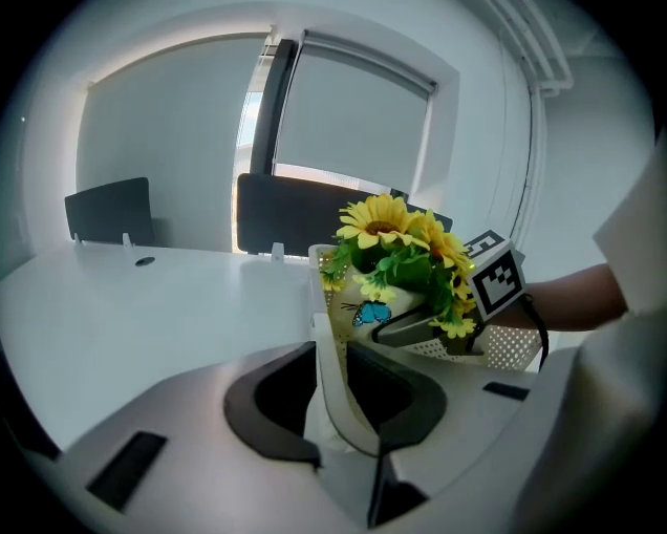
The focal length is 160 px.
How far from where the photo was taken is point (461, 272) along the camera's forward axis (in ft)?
0.438

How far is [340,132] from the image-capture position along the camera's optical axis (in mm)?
554

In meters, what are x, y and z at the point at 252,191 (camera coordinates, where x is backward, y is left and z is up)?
(-0.383, 0.223, 0.209)

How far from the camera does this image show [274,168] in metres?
0.624

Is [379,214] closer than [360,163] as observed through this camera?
Yes

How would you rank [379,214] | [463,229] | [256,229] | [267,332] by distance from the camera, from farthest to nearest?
[463,229], [256,229], [267,332], [379,214]

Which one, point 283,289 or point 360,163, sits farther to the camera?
point 360,163

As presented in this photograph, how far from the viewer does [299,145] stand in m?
0.547

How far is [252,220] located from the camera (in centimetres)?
42.0

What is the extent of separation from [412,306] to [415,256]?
5.7 cm

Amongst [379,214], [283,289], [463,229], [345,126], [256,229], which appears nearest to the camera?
[379,214]

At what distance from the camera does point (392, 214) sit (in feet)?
0.519

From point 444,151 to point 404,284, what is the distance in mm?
788

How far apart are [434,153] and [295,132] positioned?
0.641 m

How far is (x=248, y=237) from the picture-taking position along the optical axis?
0.440 metres

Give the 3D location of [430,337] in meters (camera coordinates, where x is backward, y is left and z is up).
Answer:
(-0.138, -0.098, -0.071)

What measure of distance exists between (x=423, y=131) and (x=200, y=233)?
3.884 feet

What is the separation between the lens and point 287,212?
43.1cm

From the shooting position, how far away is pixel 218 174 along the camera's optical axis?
1.585 feet

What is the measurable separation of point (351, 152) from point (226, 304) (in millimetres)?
730

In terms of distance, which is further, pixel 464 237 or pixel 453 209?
pixel 464 237

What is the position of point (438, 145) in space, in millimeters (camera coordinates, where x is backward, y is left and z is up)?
(-551, -496, 570)

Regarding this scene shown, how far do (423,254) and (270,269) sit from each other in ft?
1.310
